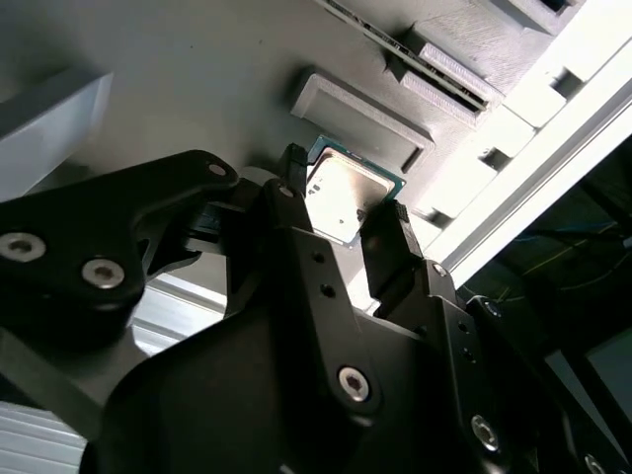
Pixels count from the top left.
The spot at pixel 498,134 has a depth from the camera of 17.6 centimeters.
The spot at pixel 455,217 has a depth from the camera of 20.2 centimeters.
The spot at pixel 486,211 has a depth from the camera of 20.0 centimeters.
The spot at pixel 488,134 has a depth from the camera of 17.6 centimeters.
The spot at pixel 136,23 has a depth from the camera of 14.1 centimeters.
The spot at pixel 250,360 has a depth from the camera of 6.9 centimeters.
The distance between the camera and the spot at pixel 84,308 comes out to 6.0 centimeters.
From the spot at pixel 488,134 to the spot at pixel 250,360 it is 15.6 centimeters.
